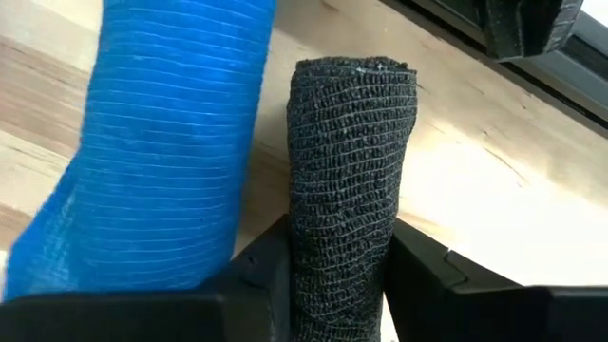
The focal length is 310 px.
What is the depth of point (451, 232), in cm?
12.5
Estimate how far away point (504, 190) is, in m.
0.123
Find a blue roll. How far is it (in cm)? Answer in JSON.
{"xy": [131, 229], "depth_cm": 7.4}
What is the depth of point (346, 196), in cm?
7.6
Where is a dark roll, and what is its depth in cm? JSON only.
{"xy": [351, 105], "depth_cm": 7.2}
